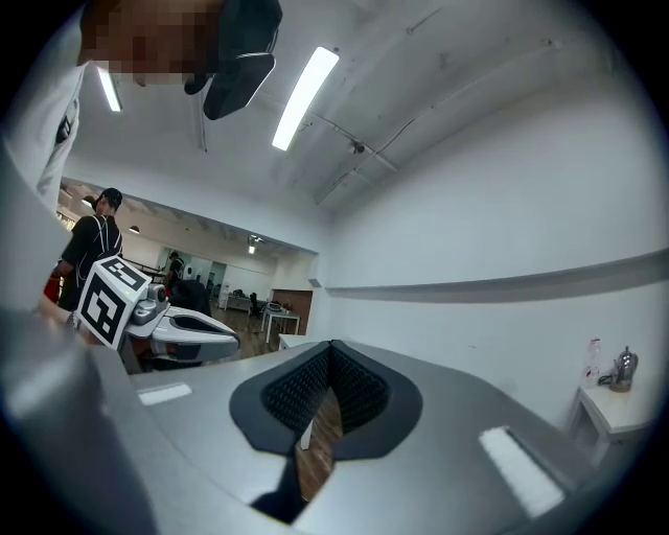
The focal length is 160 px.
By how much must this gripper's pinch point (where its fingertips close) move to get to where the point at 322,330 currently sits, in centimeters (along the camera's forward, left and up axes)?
(274.8, 20.5, -122.3)

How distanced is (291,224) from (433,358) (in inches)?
114.05

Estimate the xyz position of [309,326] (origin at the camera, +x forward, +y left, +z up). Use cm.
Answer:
(301.5, 47.5, -126.2)

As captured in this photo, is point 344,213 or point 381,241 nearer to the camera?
point 381,241

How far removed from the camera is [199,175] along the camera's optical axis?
2.03 m

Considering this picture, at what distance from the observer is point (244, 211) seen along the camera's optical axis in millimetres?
2428

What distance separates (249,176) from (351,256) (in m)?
2.40

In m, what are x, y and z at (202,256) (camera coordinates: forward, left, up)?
(4.724, 4.752, 0.265)

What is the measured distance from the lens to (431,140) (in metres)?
1.40

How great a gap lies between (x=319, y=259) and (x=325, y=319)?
1156 mm

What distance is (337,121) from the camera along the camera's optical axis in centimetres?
155.9

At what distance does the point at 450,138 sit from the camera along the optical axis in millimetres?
1244

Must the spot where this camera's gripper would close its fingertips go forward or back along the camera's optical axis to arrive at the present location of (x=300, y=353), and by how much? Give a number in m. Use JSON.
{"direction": "back", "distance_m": 0.020}

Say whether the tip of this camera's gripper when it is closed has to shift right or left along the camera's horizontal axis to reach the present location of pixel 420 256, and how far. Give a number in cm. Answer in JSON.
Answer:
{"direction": "right", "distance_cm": 84.3}

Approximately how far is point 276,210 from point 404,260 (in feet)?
7.70

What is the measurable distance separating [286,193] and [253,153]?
970 mm

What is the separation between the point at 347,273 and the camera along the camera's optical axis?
239.1 centimetres

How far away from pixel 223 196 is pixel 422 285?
3170mm

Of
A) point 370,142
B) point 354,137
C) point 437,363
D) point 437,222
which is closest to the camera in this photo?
point 437,363

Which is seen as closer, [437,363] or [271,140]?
[437,363]

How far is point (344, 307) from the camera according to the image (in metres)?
2.51

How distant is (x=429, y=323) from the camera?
1.29 m

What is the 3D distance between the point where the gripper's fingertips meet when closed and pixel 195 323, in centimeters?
19.6

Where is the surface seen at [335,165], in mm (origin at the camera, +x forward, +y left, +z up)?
(2335, -24, 1614)

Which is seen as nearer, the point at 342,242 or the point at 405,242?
the point at 405,242

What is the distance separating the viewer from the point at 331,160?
7.361 ft

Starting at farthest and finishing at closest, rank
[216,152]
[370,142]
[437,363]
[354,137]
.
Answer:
[216,152]
[370,142]
[354,137]
[437,363]
